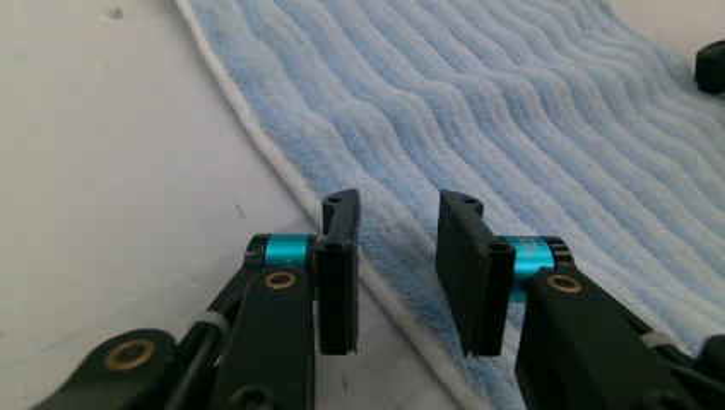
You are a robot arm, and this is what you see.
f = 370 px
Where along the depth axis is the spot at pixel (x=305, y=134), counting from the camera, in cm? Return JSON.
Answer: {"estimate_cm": 12}
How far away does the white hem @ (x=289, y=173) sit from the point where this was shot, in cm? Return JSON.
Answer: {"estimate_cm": 12}
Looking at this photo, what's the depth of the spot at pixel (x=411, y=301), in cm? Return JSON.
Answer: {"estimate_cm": 11}
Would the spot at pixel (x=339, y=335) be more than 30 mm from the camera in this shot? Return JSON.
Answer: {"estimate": true}
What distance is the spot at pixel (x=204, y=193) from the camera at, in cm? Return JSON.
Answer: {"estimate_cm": 11}
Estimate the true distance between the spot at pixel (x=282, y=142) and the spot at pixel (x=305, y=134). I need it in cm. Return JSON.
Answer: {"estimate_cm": 1}
